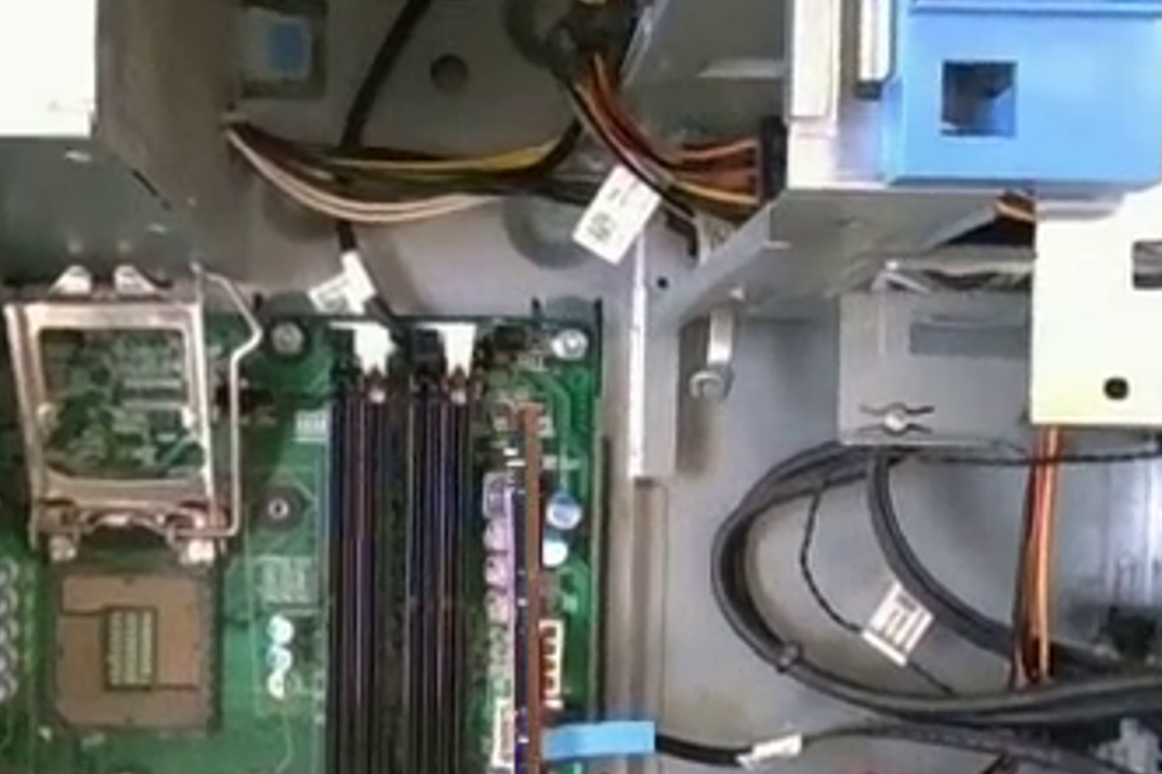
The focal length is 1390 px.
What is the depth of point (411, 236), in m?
0.362
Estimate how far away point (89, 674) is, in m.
0.357
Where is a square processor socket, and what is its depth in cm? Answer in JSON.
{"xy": [138, 635], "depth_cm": 35.8}
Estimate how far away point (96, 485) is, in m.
0.349
